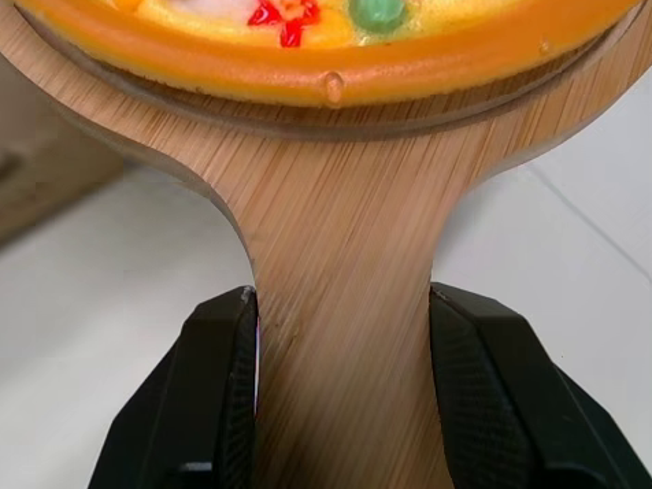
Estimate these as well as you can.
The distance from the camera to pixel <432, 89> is 91 millimeters.
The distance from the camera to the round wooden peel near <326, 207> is 101 millimeters.
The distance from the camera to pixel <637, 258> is 310 millimeters.
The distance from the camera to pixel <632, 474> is 61 millimeters.
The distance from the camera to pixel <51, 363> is 181 millimeters.
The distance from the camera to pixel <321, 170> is 103 millimeters.
